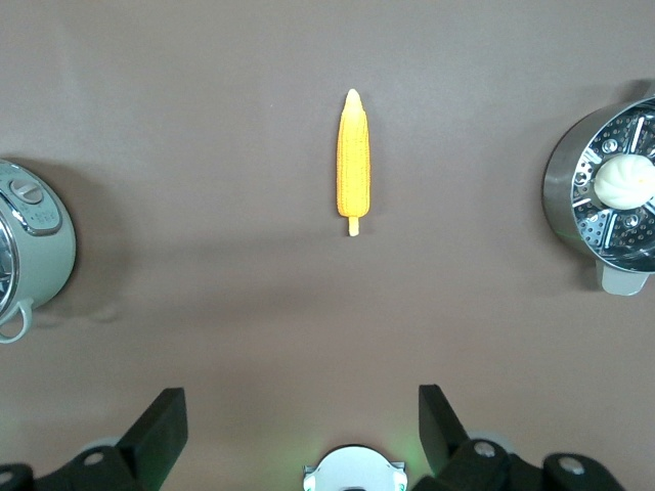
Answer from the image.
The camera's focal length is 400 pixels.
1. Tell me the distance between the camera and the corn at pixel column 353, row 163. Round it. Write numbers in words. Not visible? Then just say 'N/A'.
Fifty-six centimetres.
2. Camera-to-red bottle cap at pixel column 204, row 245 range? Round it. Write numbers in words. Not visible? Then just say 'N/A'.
N/A
